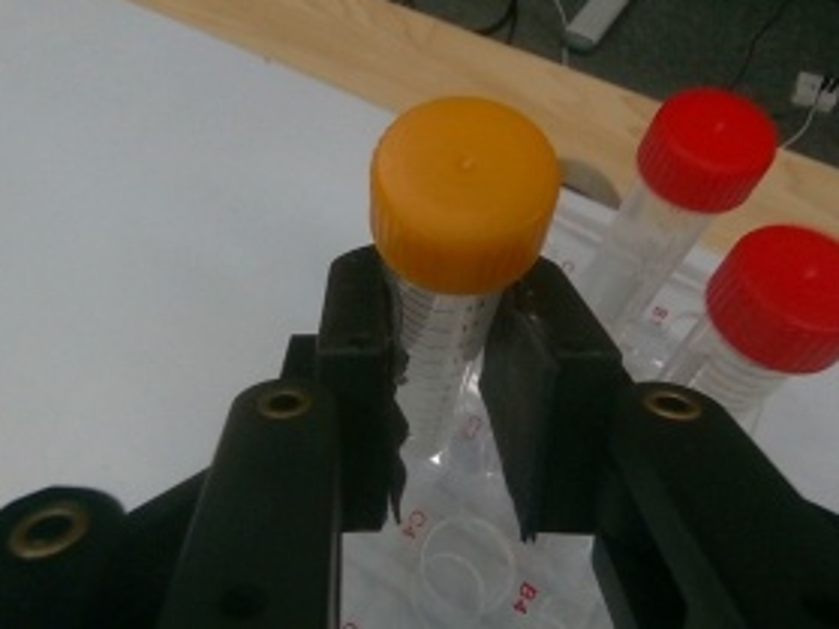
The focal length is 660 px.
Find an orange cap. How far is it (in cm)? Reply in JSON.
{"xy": [467, 173], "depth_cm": 5.8}
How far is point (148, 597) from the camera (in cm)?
6.1
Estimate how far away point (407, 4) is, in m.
1.377
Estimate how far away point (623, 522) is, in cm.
7.2
